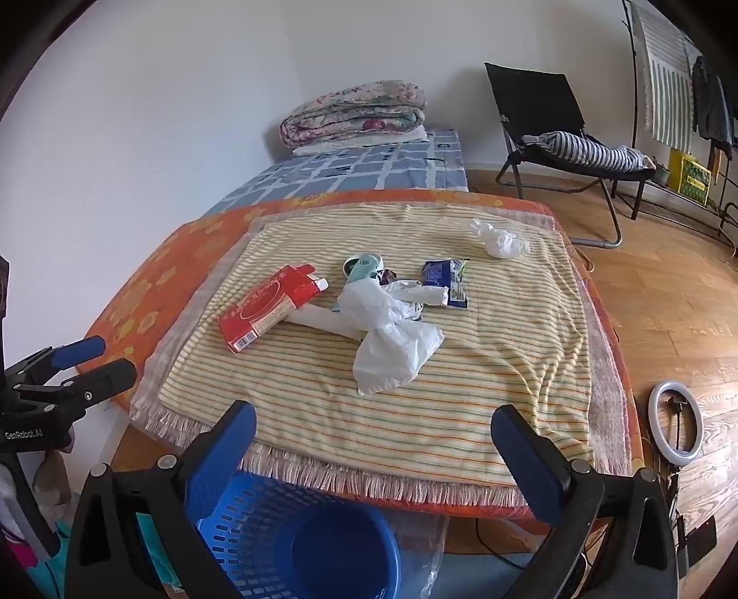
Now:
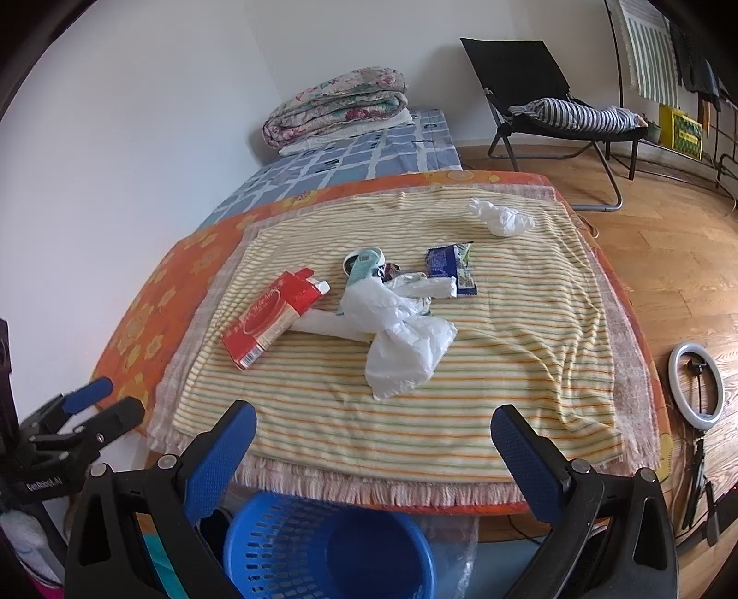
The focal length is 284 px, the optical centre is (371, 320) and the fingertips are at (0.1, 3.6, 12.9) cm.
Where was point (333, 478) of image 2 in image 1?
[310, 465]
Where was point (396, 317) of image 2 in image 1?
[388, 317]
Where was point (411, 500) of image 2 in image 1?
[384, 493]
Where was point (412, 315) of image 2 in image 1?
[404, 318]
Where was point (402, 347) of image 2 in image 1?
[391, 346]
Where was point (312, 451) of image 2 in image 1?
[293, 436]
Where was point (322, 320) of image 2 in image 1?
[318, 315]
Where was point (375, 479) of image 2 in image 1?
[352, 469]
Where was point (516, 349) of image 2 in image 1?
[499, 362]
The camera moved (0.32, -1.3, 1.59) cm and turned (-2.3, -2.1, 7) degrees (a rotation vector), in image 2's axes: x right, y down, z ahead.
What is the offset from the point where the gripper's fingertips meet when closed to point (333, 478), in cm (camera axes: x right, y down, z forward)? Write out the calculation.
In image 1: (310, 465)
Lens distortion: too large to triangulate
Depth ≈ 22.7 cm
Right of the camera ≈ -3.5 cm
Down from the camera ≈ 14.4 cm
Offset = (right, down, depth) − fingertips = (-3.5, 14.4, 22.7) − (0.1, 3.6, 12.9) = (-3.6, 10.8, 9.8) cm
Between the fingers? no
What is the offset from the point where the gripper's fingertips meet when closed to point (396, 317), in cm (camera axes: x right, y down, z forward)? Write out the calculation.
In image 1: (388, 317)
Lens distortion: small
With the camera's turn undone = (388, 317) rotated by (2.3, 2.1, -7) degrees = (397, 303)
Parallax in y = 303 − 317 = -14 px
Pixels from centre = 303 − 320 = -17 px
Depth = (focal length × move down − pixels from centre × move ahead) / parallax = (284 × (-1.3) − (-17) × 1.59) / (-14) = (-369.2 − (-27.03)) / (-14) = -342.17 / (-14) = 24.4 cm
Right of the camera = (x − centre x) × depth / focal length = (396 − 371) × 24.4 / 284 = 2.1 cm
Down from the camera = (y − centre y) × depth / focal length = (317 − 320) × 24.4 / 284 = -0.3 cm
Offset = (right, down, depth) − fingertips = (2.1, -0.3, 24.4) − (0.1, 3.6, 12.9) = (2.0, -3.9, 11.5) cm
Between the fingers? no
